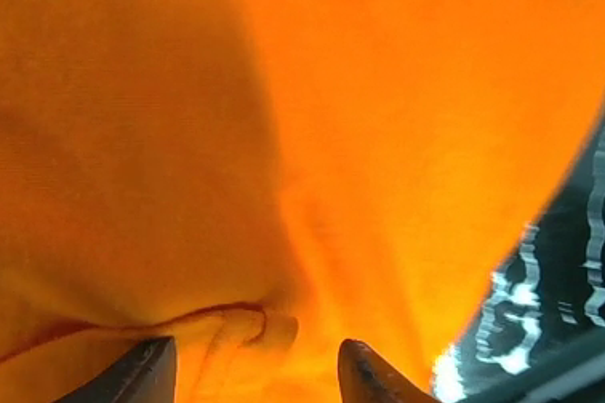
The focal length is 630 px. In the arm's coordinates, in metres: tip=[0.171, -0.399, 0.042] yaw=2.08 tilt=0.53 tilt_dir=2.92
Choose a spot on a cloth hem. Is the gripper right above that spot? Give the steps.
Cloth hem: pixel (231, 322)
Going straight down, the gripper lands at: (251, 344)
Offset right in the picture ~ -0.006 m
Offset up in the picture ~ 0.008 m
Picture right, in the arm's axes = (cos(yaw), sin(yaw)) = (cos(2.08), sin(2.08)) = (-0.487, 0.873)
Picture up, in the arm's axes = (-sin(yaw), cos(yaw)) = (-0.873, -0.487)
Move = offset right * picture right + offset up * picture up = -0.006 * (-0.487, 0.873) + 0.008 * (-0.873, -0.487) = (-0.004, -0.009) m
Goal = tip + move = (0.171, -0.399) + (-0.004, -0.009) = (0.167, -0.408) m
Length of the move = sqrt((-0.004)**2 + (-0.009)**2) = 0.010 m
Lined up (within 0.02 m)? 0.010 < 0.02, so yes
